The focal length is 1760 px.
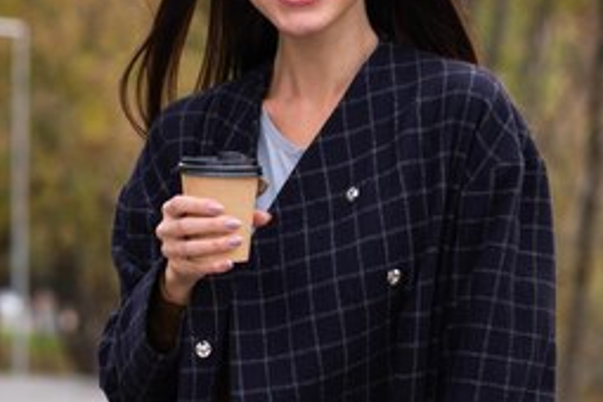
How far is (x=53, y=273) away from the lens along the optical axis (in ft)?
142

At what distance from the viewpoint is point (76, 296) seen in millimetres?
36192

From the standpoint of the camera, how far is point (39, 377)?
34.4 metres

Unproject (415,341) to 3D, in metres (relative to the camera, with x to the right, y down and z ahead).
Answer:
(0.15, 0.19, 2.38)

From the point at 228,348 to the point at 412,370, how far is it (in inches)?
10.1

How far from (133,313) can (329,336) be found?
0.29m

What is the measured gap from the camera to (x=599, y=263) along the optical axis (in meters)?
21.1

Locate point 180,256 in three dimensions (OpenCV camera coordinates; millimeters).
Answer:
(-157, 72, 2295)

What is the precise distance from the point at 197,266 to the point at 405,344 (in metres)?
0.31

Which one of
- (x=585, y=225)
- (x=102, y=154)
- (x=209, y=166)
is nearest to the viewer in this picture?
(x=209, y=166)

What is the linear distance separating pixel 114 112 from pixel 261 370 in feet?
81.9

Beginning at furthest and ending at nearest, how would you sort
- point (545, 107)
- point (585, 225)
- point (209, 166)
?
point (545, 107)
point (585, 225)
point (209, 166)

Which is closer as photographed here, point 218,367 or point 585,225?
point 218,367

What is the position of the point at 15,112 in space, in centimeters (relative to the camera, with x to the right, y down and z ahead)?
(-532, -165, 3261)

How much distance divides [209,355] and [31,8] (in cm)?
2988

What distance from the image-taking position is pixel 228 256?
7.47 feet

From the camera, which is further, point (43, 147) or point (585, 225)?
point (43, 147)

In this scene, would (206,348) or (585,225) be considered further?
(585,225)

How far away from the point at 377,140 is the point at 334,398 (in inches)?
14.3

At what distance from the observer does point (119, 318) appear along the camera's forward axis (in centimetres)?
256

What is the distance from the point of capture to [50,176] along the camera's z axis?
33.0 meters

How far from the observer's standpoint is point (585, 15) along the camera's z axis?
64.0 feet

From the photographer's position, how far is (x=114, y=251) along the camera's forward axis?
8.71ft
